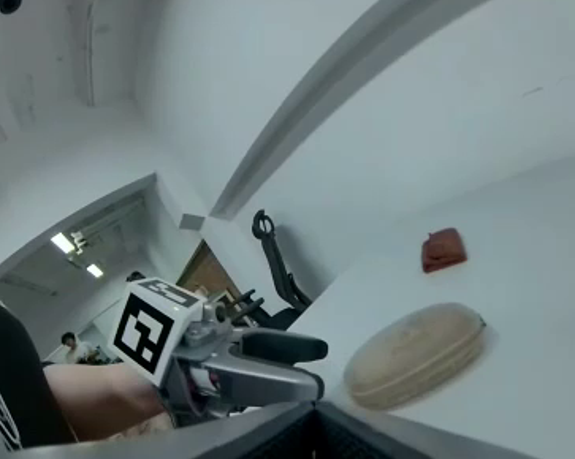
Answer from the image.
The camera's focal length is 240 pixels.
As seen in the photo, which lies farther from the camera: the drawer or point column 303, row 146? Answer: not in the image
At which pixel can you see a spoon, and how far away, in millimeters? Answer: no spoon in view
